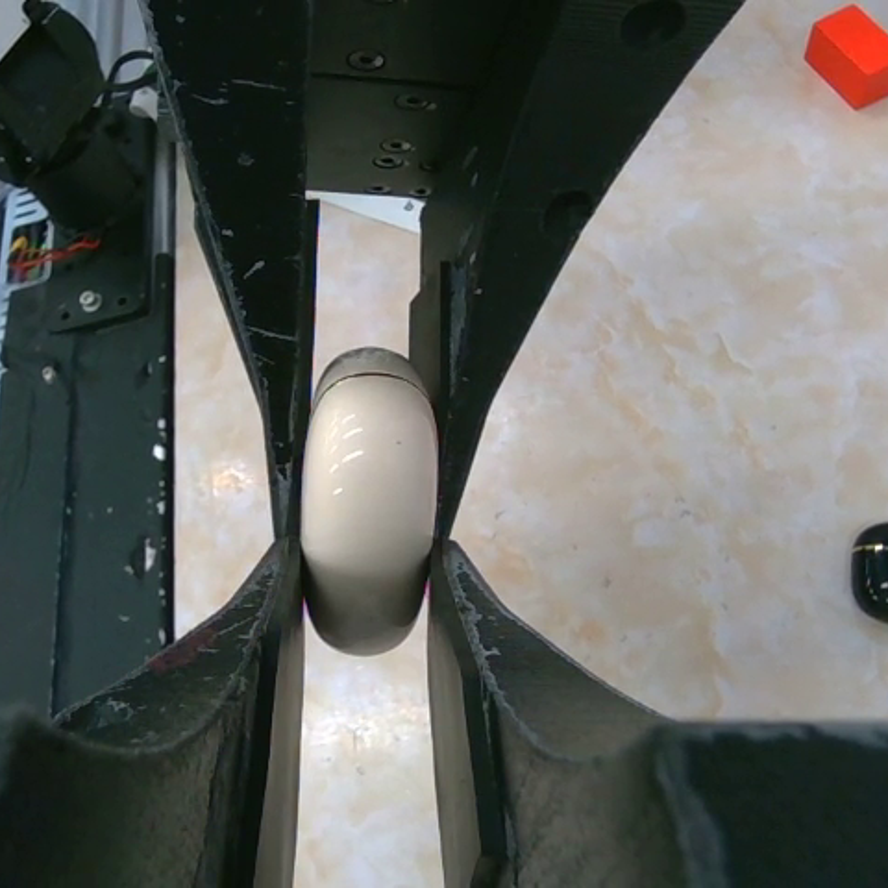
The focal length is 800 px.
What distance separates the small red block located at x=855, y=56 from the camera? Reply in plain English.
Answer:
That's 0.430 metres.
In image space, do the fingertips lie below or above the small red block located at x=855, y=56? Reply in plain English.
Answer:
The fingertips appear below the small red block located at x=855, y=56 in the photo.
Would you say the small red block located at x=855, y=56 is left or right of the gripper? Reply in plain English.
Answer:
It's right for the small red block located at x=855, y=56.
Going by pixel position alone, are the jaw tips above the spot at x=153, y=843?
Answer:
Yes.
